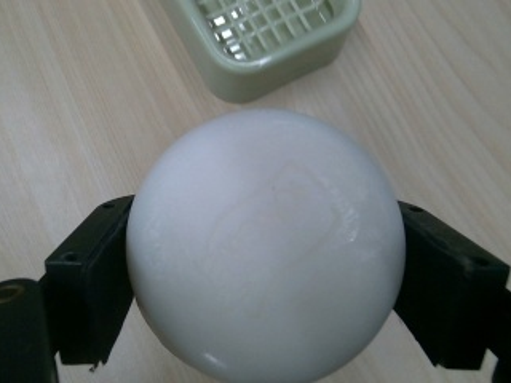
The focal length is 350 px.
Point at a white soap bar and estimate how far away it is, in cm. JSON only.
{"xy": [267, 238], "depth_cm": 6.8}
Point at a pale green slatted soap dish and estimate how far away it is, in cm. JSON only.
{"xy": [257, 42], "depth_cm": 18.2}
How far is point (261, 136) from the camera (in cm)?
7.5
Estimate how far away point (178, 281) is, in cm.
7.0
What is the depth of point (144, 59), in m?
0.200
